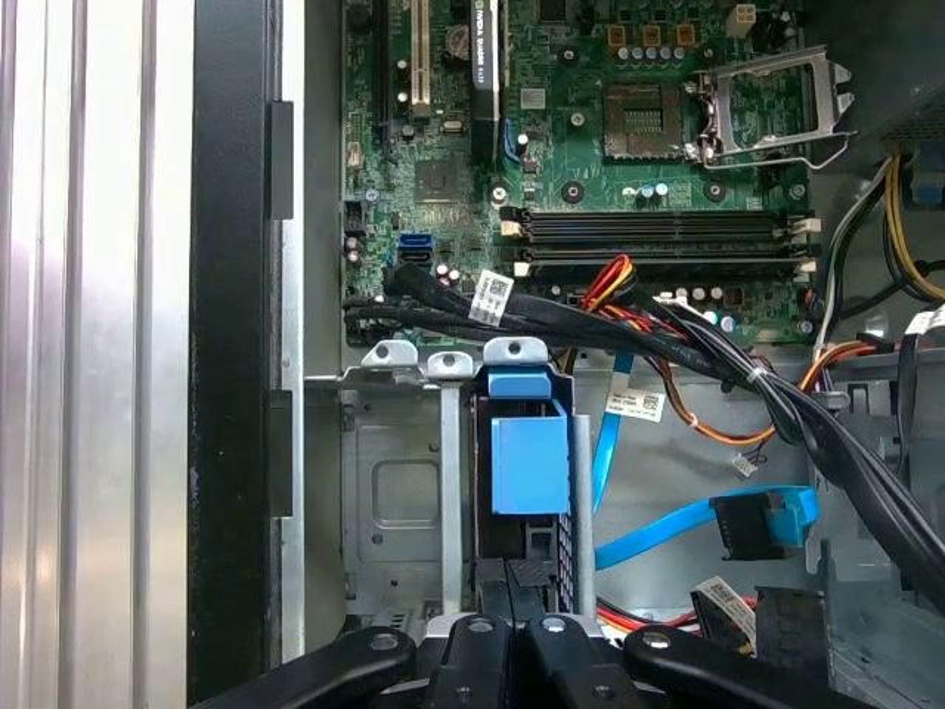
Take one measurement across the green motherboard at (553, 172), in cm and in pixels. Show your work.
Real size ≈ 24.0 cm
Opposite edges: (346, 172), (805, 172)
Apparent size = 805 - 346 = 459 px
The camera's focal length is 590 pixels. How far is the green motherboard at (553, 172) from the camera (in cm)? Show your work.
Depth = focal length × real size / apparent size = 590 × 24.0 / 459 = 30.8 cm
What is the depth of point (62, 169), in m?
0.33
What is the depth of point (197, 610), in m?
0.14
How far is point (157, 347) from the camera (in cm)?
32.4
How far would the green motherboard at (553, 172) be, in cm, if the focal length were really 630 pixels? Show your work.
Depth = focal length × real size / apparent size = 630 × 24.0 / 459 = 32.9 cm
